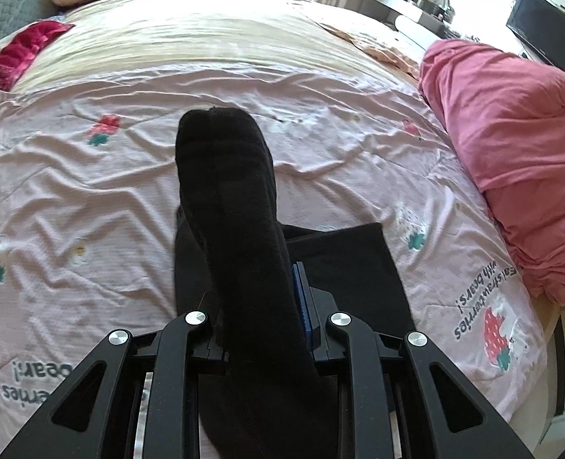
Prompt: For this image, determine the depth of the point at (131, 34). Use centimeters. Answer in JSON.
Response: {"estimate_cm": 47.1}

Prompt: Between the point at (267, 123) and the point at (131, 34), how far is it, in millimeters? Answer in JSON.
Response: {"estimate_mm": 571}

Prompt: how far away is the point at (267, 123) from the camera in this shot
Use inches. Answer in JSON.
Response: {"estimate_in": 14.7}

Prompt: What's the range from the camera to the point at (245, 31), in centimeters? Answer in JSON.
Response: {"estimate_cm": 57.6}

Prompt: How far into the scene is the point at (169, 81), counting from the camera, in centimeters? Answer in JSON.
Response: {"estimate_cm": 36.4}

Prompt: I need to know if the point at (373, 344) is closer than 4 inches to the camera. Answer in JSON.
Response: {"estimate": true}

